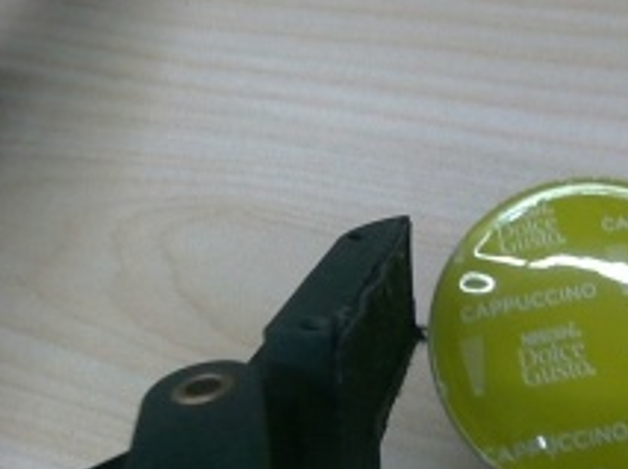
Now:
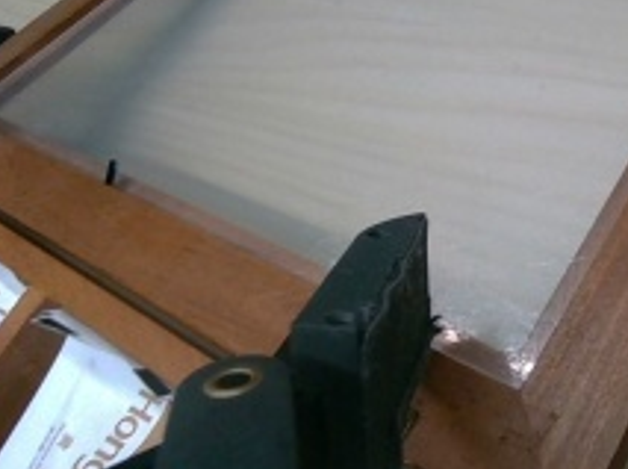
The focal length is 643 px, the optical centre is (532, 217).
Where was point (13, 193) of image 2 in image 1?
out of view
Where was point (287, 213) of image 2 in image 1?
out of view
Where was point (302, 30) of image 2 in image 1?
out of view
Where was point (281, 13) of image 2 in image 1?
out of view
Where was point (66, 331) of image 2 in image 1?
out of view
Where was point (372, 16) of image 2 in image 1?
out of view
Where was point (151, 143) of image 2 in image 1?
out of view
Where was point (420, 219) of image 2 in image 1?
on the gripper
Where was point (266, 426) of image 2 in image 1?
on the gripper
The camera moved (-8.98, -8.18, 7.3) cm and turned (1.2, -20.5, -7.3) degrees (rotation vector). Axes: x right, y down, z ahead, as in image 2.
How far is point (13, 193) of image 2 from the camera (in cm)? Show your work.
In image 1: out of view, so can't triangulate
Depth ≈ 16.6 cm
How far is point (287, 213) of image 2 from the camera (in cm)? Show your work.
In image 1: out of view, so can't triangulate
Depth ≈ 19.8 cm
